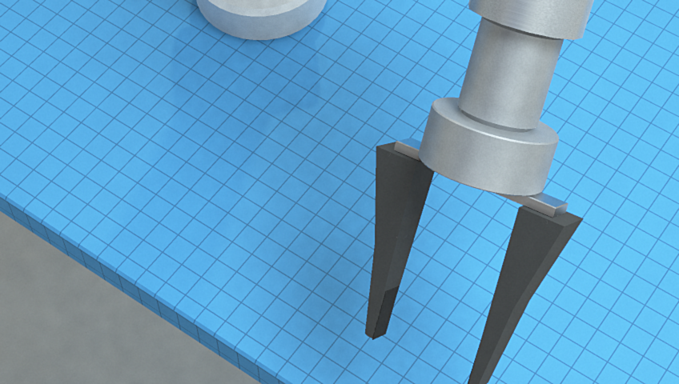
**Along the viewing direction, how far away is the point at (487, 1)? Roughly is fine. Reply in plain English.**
The distance between the lens and the point at (487, 1) is 66 cm.

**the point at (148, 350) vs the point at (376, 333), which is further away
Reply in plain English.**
Between the point at (148, 350) and the point at (376, 333), the more distant from the lens is the point at (148, 350).

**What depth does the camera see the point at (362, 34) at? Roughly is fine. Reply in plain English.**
From where the picture was taken, the point at (362, 34) is about 101 cm away.

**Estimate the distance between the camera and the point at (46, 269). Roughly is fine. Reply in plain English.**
From the viewpoint of this photo, the point at (46, 269) is 197 cm away.

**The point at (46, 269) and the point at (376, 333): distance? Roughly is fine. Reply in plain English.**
Measured in 3D, the distance from the point at (46, 269) to the point at (376, 333) is 130 cm.

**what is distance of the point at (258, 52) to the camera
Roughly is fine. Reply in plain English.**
Seen from the camera, the point at (258, 52) lies at a depth of 100 cm.

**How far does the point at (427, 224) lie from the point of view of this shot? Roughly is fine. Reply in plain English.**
Seen from the camera, the point at (427, 224) lies at a depth of 92 cm.

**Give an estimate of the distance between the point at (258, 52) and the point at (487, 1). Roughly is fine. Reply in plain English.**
A straight line from the point at (258, 52) to the point at (487, 1) would be 37 cm long.

